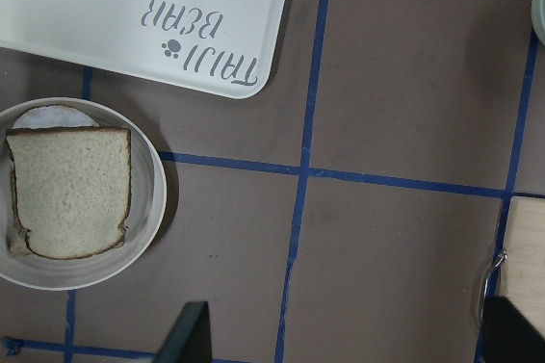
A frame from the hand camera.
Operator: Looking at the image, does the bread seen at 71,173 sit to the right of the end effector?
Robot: No.
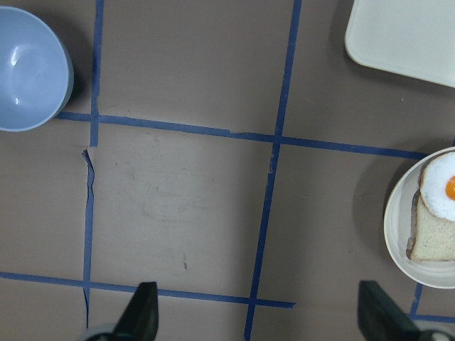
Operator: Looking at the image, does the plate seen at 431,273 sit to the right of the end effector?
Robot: Yes.
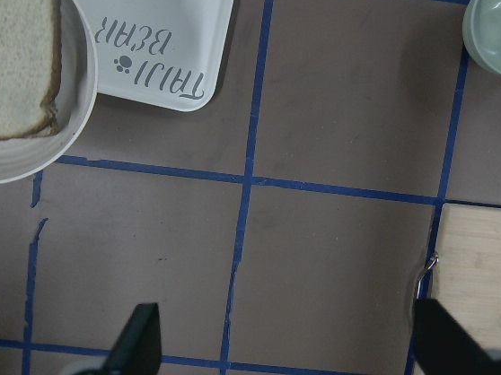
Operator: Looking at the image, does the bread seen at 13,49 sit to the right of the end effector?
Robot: No.
